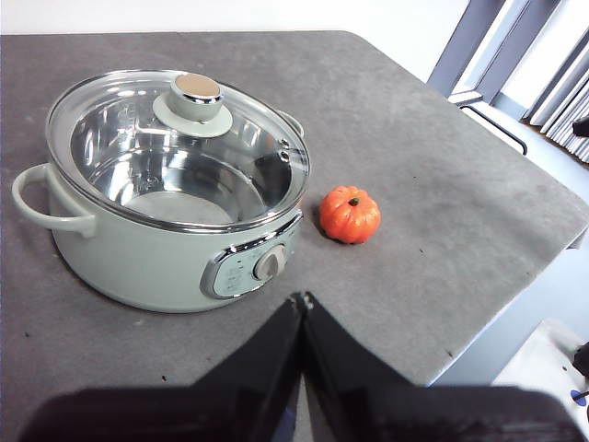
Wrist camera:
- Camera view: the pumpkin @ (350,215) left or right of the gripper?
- I'm going with right.
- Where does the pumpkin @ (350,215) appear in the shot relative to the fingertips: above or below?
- The pumpkin @ (350,215) appears above the fingertips in the shot.
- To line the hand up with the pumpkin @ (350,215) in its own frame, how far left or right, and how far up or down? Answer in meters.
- Shift 0.064 meters to the right and 0.112 meters down.
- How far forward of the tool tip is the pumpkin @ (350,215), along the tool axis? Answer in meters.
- The pumpkin @ (350,215): 0.402 meters.
